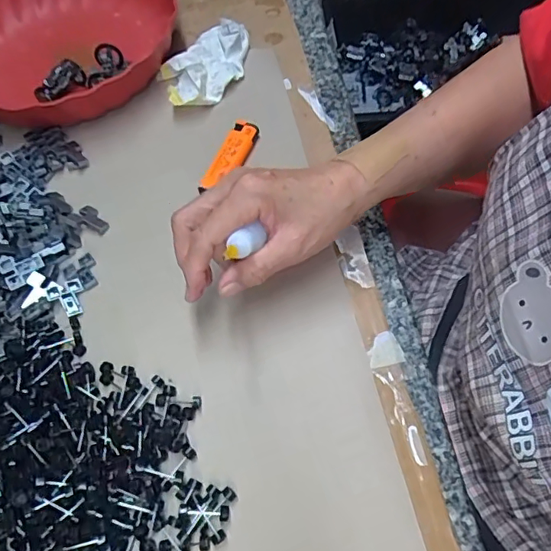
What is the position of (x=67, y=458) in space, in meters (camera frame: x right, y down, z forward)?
(-0.131, 0.116, 0.312)

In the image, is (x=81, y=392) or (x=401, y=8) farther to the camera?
(x=401, y=8)

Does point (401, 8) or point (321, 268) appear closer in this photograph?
point (321, 268)

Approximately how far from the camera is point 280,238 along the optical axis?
0.33 m

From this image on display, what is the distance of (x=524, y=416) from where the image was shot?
0.25m

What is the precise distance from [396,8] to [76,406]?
2.595 ft

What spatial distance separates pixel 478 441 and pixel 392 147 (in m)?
0.21

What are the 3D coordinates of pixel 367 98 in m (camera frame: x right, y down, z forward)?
(0.152, -0.288, 0.838)

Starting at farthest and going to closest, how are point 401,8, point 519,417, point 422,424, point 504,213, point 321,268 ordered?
point 401,8, point 321,268, point 422,424, point 504,213, point 519,417

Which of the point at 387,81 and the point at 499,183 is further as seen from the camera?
the point at 387,81

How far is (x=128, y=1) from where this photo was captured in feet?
1.82

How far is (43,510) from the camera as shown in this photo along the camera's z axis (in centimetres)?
29.5

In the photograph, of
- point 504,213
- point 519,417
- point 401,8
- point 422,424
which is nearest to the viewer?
point 519,417

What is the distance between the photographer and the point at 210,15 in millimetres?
575

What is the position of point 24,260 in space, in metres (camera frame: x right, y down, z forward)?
(-0.197, -0.011, 0.397)

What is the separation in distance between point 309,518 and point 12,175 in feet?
1.22

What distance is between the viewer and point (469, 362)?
29.0 centimetres

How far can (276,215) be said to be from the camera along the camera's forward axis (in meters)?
0.32

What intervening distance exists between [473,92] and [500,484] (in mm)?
278

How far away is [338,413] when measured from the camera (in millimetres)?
329

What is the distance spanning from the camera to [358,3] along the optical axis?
798mm

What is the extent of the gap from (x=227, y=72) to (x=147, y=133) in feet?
0.32

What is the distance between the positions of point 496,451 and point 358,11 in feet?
2.39
